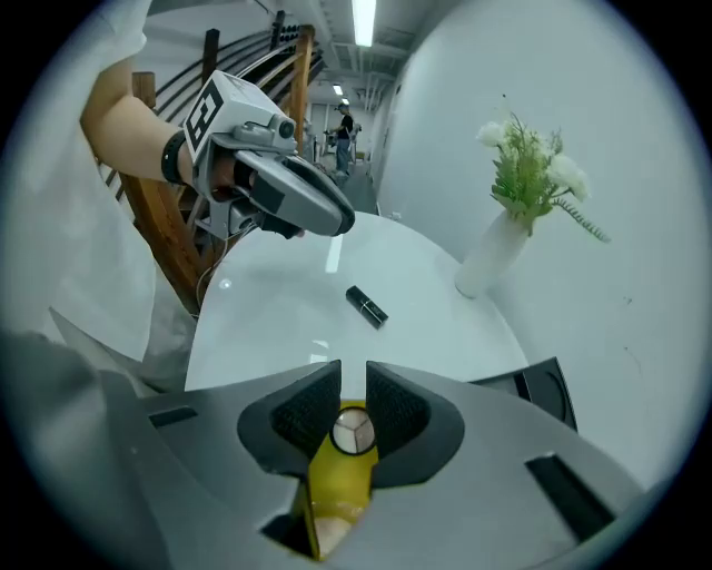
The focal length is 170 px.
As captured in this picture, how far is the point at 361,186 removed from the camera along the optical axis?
111.92 inches

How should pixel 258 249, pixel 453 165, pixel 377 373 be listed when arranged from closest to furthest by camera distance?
pixel 377 373
pixel 258 249
pixel 453 165

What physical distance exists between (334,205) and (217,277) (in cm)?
26.8

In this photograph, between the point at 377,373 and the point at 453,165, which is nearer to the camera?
the point at 377,373

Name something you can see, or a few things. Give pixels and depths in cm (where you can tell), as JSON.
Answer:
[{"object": "black lipstick", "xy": [366, 307], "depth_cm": 24.1}, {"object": "yellow box", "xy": [333, 481]}, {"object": "round compact", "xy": [354, 433], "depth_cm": 13.0}]

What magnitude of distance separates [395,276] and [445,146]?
81.2cm

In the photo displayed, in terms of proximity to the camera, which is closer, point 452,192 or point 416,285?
point 416,285

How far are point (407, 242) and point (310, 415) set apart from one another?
415mm

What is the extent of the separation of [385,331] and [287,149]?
0.259m

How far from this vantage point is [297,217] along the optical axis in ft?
0.397

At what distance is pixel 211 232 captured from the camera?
0.156m

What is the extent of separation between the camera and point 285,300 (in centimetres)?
24.7

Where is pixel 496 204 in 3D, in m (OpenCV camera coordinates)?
(0.401, -0.221, 0.371)

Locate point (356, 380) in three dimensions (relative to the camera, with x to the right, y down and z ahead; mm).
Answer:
(0, 120, 187)

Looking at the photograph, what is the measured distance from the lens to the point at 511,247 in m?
0.213

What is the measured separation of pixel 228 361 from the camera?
0.171 meters

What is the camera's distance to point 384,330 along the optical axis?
24.0 cm

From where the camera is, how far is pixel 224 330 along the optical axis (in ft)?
0.642
